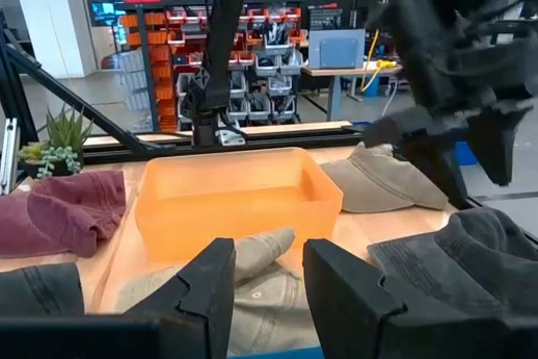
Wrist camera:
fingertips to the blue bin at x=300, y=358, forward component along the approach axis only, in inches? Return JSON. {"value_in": 3.1}
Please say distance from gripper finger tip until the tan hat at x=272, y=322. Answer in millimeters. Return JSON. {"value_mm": 195}
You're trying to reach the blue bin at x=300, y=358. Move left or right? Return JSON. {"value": "right"}
